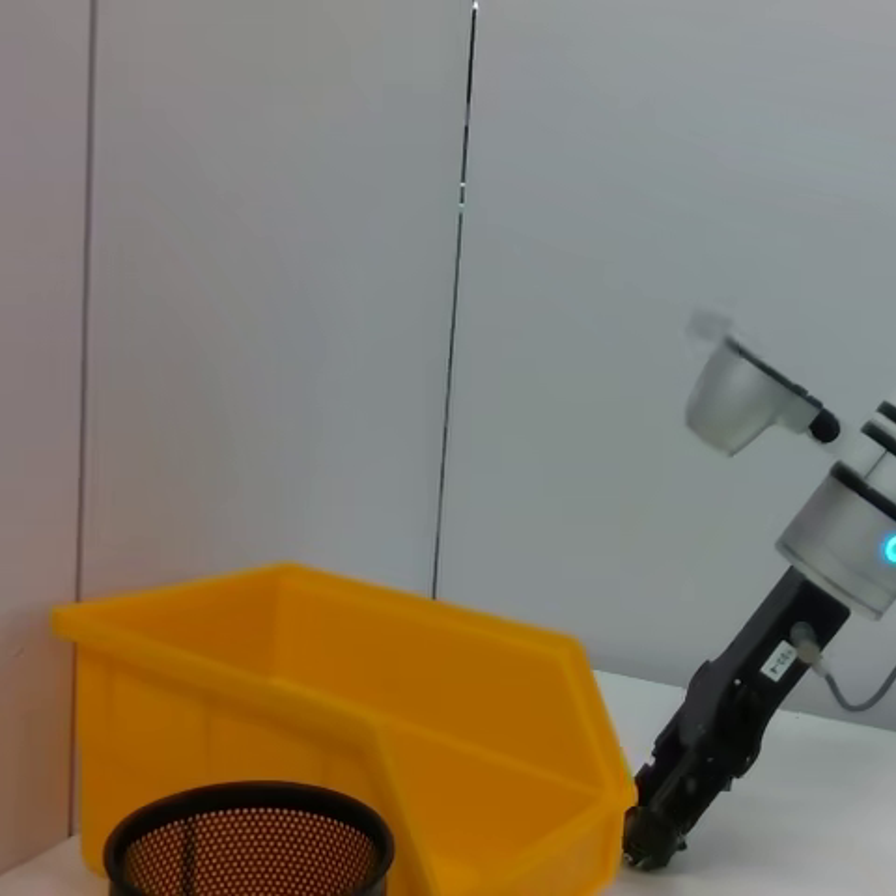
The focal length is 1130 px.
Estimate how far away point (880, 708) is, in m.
0.80
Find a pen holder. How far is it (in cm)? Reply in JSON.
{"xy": [249, 852], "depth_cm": 37.3}
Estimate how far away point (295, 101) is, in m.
0.65
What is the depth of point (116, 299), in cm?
53.4
